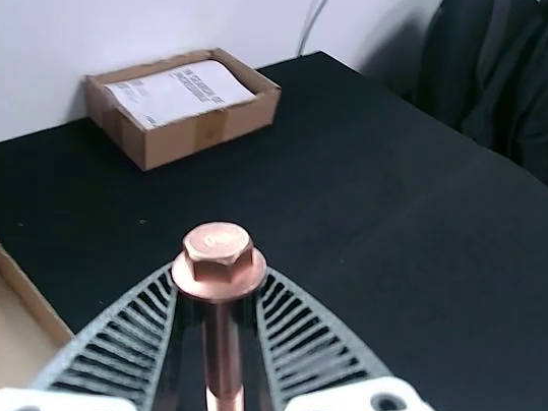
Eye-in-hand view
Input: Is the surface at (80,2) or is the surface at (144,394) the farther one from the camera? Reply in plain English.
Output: It's the surface at (80,2).
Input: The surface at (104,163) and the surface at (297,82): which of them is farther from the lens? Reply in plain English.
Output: The surface at (297,82) is deeper.
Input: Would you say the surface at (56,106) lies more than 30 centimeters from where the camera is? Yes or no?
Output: Yes
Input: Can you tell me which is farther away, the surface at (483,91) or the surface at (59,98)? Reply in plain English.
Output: The surface at (483,91) is the farther one.
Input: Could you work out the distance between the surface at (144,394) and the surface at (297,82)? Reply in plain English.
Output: My estimate is 70.1 centimeters.
